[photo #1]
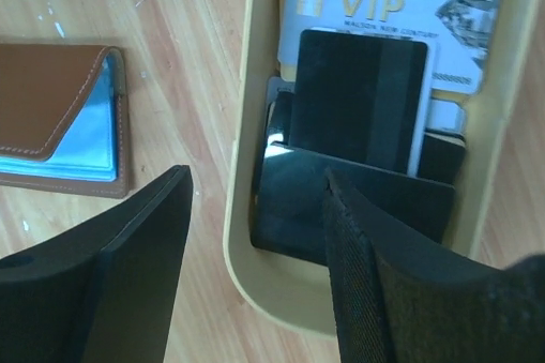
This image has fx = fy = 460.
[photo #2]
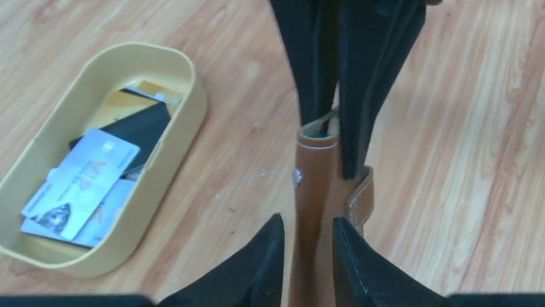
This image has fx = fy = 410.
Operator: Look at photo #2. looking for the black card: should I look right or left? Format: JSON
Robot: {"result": "left"}
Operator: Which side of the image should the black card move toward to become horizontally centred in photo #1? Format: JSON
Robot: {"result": "left"}
